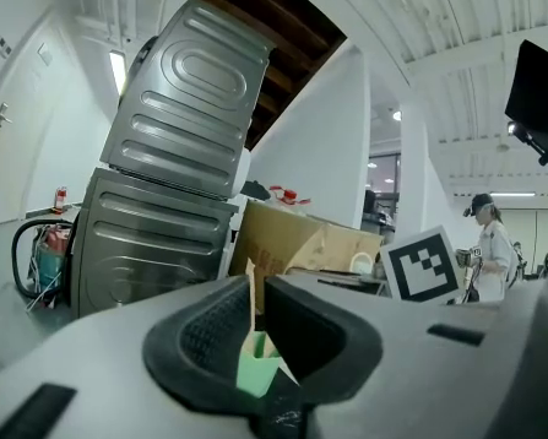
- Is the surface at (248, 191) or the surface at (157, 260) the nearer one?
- the surface at (157, 260)
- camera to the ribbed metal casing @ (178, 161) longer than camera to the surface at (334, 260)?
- no
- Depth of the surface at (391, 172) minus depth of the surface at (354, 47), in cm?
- 290 cm
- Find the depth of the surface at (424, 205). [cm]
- 150 cm
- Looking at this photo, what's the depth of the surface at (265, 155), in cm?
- 216 cm
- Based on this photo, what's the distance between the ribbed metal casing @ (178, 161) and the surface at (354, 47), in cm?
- 190 cm
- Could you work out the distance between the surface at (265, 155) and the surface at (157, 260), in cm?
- 188 cm
